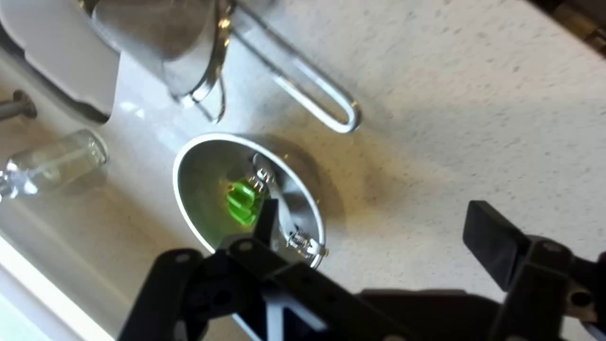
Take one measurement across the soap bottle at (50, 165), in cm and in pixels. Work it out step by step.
Physical size ≈ 6.7 cm
Endpoints: (43, 146), (58, 187)
Size in the image = √((58 - 43)² + (187 - 146)²) = 44 px
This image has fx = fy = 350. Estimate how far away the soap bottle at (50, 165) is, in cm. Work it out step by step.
Distance from the camera = focal length × physical size / size in the image = 350 × 6.7 / 44 = 53.3 cm
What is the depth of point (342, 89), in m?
0.340
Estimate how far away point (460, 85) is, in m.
0.289
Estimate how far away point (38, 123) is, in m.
0.652
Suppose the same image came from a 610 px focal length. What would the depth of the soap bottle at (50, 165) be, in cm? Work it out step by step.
Distance from the camera = focal length × physical size / size in the image = 610 × 6.7 / 44 = 92.9 cm
